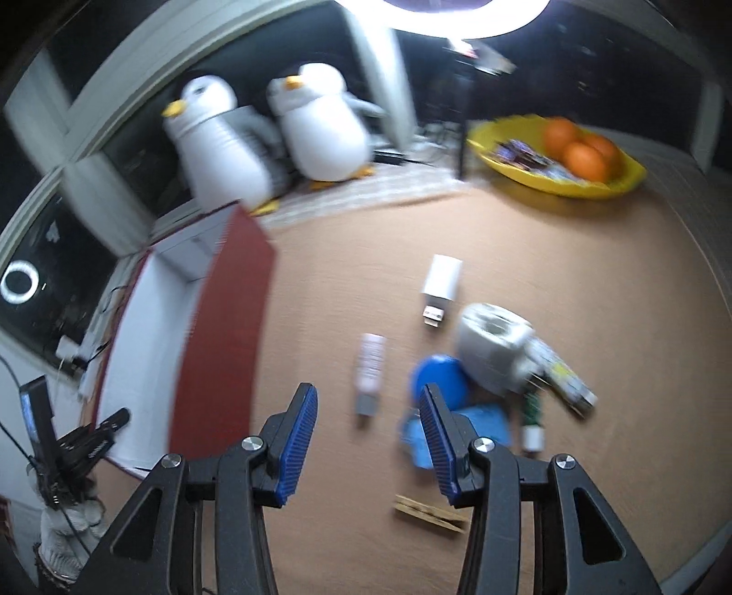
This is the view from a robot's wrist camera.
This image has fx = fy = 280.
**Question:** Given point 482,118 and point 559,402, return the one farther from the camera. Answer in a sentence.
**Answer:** Of point 482,118 and point 559,402, the more distant from the viewpoint is point 482,118.

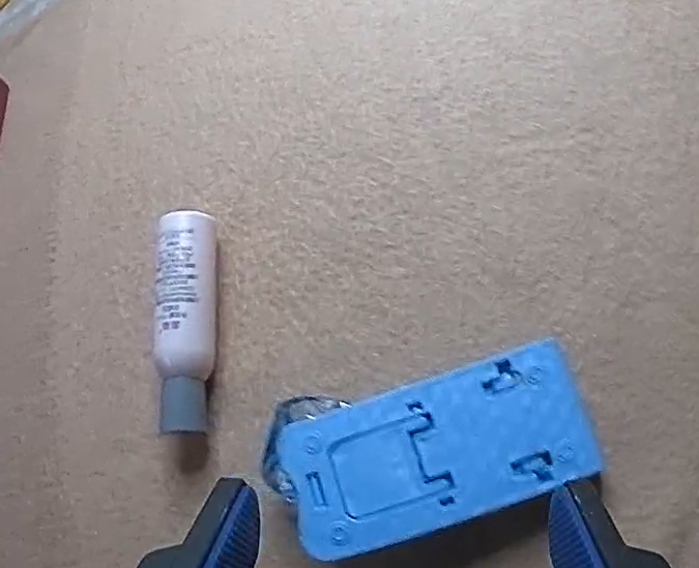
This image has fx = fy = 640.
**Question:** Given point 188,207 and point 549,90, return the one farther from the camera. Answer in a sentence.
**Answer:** Of point 188,207 and point 549,90, the more distant from the viewpoint is point 188,207.

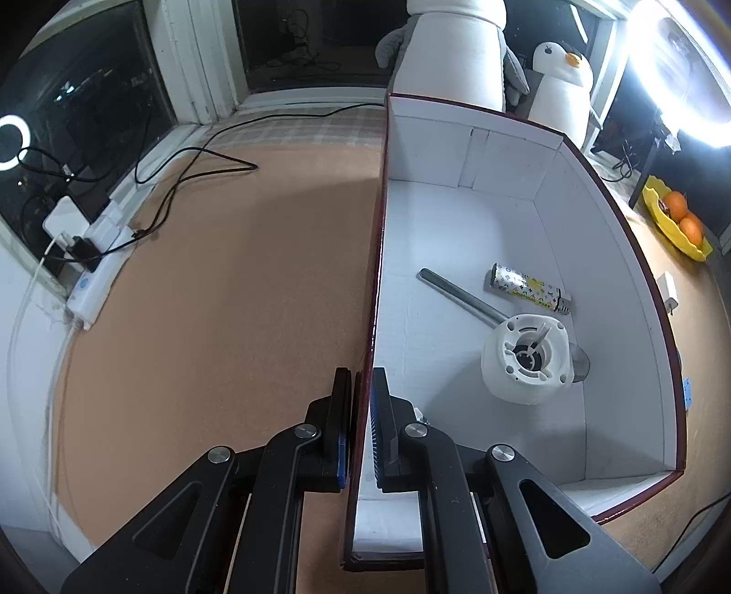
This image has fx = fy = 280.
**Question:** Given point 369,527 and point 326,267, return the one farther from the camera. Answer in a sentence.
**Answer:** Of point 369,527 and point 326,267, the more distant from the viewpoint is point 326,267.

